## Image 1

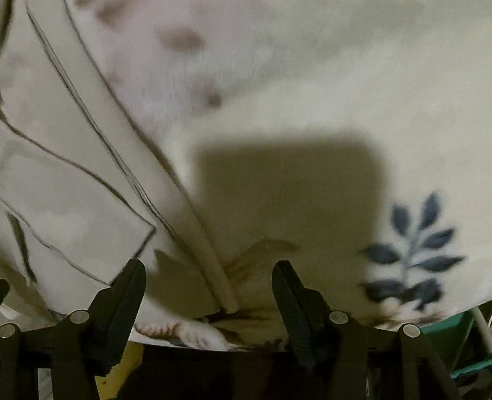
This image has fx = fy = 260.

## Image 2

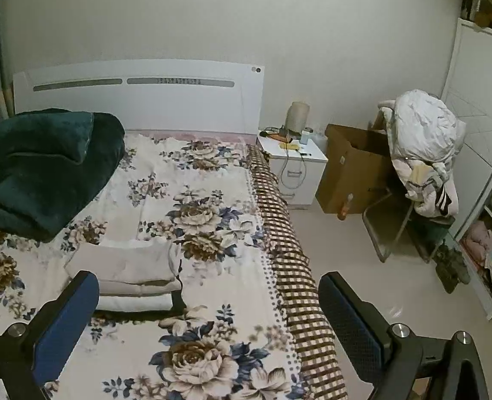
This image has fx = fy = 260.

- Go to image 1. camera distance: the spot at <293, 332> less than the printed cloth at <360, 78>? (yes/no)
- yes
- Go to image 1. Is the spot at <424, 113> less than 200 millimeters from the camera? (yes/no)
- yes
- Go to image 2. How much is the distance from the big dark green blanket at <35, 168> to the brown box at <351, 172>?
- 1711 millimeters
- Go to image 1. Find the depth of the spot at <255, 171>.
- Looks like 141 millimeters.
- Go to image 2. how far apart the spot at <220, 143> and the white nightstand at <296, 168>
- Just about 473 millimeters.
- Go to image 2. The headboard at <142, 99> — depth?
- Roughly 1402 millimeters from the viewpoint.
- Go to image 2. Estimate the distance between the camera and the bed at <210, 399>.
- That's 463 millimeters.
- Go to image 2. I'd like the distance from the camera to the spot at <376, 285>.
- 1403 millimeters or so.
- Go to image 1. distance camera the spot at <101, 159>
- The camera is 144 millimeters from the spot at <101, 159>.
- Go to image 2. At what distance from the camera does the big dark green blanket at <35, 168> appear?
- It's about 750 millimeters away.
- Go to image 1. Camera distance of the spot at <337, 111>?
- I'd say 120 millimeters.
